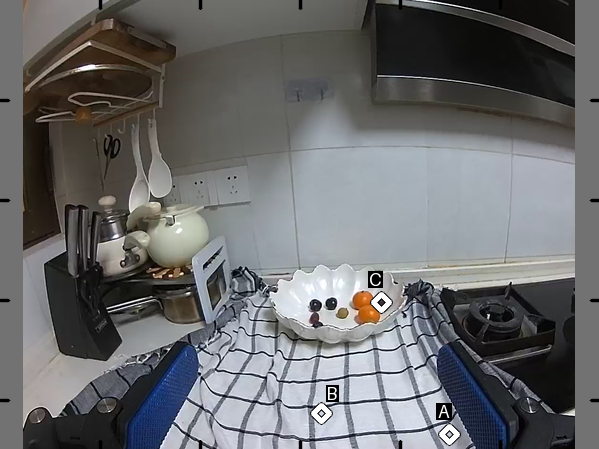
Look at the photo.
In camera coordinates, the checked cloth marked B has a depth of 13.8 in.
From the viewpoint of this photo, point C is 23.5 in away.
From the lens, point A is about 10.6 in away.
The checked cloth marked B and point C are 12.0 in apart.
